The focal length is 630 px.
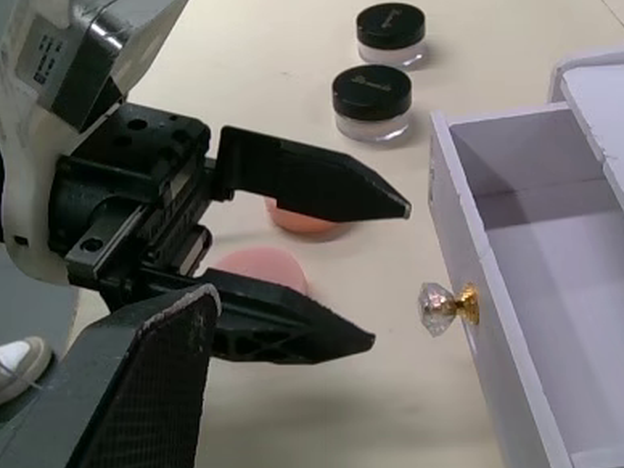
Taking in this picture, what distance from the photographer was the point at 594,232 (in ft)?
0.774

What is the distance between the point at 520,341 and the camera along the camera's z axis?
16.7 centimetres

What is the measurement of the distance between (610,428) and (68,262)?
168 millimetres

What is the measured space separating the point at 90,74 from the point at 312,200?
0.339 ft

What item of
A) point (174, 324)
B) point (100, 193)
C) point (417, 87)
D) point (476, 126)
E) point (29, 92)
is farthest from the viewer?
point (417, 87)

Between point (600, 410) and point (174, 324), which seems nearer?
point (174, 324)

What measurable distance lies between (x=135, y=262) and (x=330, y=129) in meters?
0.259

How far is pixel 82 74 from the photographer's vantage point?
0.545 ft

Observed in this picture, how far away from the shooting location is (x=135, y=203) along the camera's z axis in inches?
8.00

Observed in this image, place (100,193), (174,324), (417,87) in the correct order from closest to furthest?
(174,324)
(100,193)
(417,87)

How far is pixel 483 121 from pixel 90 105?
14.1cm

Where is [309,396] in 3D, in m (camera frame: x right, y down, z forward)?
(-0.001, 0.074, 0.291)

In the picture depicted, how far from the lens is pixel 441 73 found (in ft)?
1.543

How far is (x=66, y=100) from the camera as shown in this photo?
0.174 metres

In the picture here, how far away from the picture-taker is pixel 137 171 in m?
0.206

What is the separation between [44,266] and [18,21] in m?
0.083

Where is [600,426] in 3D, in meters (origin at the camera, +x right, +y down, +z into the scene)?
(0.089, 0.059, 0.186)

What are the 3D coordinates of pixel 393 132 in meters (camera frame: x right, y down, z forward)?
(0.055, -0.068, 0.423)

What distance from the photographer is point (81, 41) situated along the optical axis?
16.0 cm

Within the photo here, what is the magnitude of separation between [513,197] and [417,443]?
11.3 centimetres

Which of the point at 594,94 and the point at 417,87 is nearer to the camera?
the point at 594,94

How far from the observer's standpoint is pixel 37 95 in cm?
17.6

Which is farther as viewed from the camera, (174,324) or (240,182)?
(240,182)
